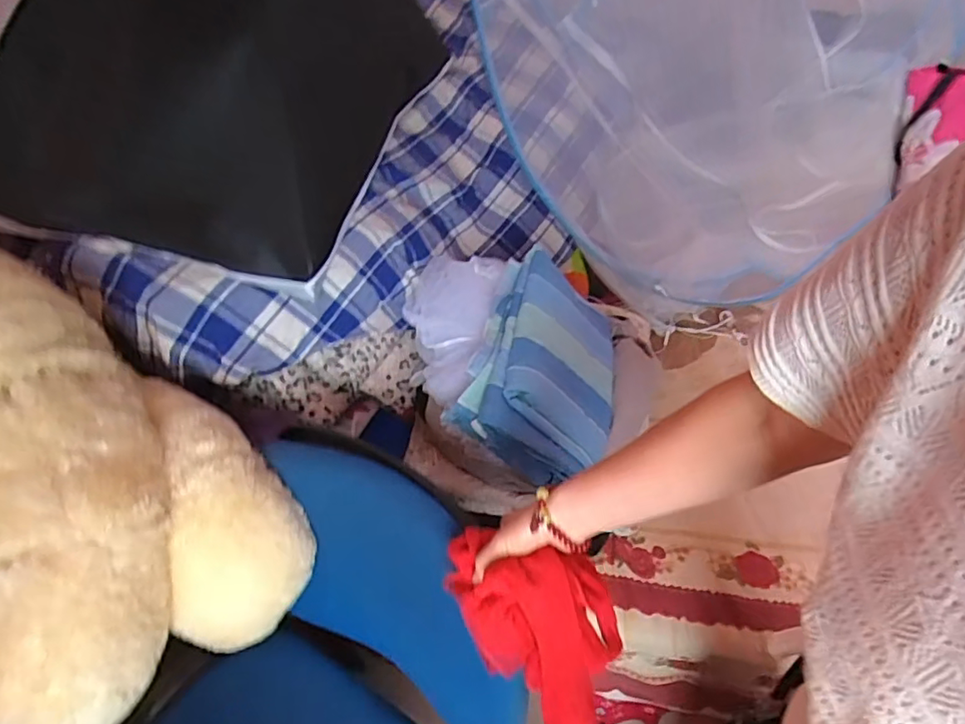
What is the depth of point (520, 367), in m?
0.942
